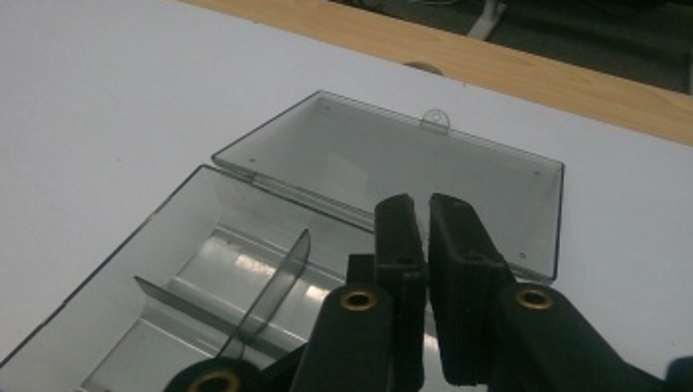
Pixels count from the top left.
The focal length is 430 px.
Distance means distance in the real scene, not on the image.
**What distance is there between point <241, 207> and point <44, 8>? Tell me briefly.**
That's roughly 34.4 centimeters.

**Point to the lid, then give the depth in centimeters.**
<401, 164>, 28.7 centimeters

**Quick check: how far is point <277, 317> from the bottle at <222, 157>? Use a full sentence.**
I can't answer that: there isn't a bottle in the photo.

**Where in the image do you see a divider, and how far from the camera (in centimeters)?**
<277, 287>, 21.4 centimeters

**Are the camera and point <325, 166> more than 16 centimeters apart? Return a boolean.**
True

